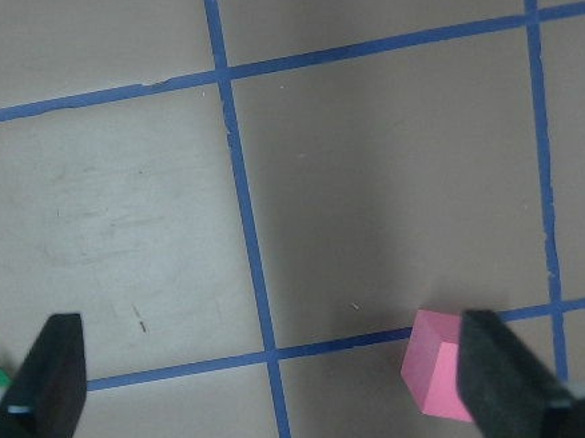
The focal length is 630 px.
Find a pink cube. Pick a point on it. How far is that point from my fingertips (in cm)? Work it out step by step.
Where the fingertips would meet: at (270, 323), depth ≈ 15.9 cm
Pink cube: at (430, 366), depth ≈ 46.2 cm
Ahead = object depth - fingertip depth = 46.2 - 15.9 = 30.3 cm
Right of the fingertips ≈ 14.0 cm
Down from the fingertips ≈ 10.5 cm
Total distance = sqrt(ahead^2 + right^2 + down^2) = sqrt(30.3^2 + 14.0^2 + 10.5^2) = 35.0 cm
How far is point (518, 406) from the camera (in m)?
0.11
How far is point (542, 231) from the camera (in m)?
0.50
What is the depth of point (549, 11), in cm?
46.8
